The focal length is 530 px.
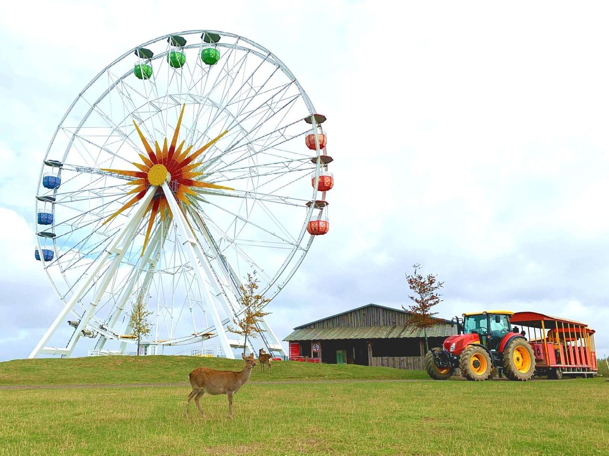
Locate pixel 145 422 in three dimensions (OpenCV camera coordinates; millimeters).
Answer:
(-2703, 3309, 8930)

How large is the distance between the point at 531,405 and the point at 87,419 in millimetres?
8756

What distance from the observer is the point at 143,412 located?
10.2 metres

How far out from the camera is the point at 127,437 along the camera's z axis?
7566 mm

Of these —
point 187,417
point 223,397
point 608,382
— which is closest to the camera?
point 187,417

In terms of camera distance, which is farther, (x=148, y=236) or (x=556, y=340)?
(x=148, y=236)

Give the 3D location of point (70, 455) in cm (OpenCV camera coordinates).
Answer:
(-288, 280, 646)

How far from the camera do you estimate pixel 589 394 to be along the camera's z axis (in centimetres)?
1371

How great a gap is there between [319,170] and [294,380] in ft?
44.6

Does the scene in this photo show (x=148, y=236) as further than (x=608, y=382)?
Yes

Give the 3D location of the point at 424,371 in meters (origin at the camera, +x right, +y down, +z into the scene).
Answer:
(6.87, 8.27, 30.20)

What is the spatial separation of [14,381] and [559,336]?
24959 mm

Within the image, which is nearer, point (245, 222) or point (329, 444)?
point (329, 444)

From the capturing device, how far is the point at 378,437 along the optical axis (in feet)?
24.3

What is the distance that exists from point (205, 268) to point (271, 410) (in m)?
21.0

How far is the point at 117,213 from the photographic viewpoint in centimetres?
3469

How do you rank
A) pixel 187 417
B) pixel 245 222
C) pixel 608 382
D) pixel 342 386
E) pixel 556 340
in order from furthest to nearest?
pixel 245 222 → pixel 556 340 → pixel 608 382 → pixel 342 386 → pixel 187 417

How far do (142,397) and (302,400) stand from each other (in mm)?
4306

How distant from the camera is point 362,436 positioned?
747 centimetres

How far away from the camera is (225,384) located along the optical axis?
31.1 feet

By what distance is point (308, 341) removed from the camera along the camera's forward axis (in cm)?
4147

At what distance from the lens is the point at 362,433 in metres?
7.71

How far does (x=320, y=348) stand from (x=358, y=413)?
3118 cm
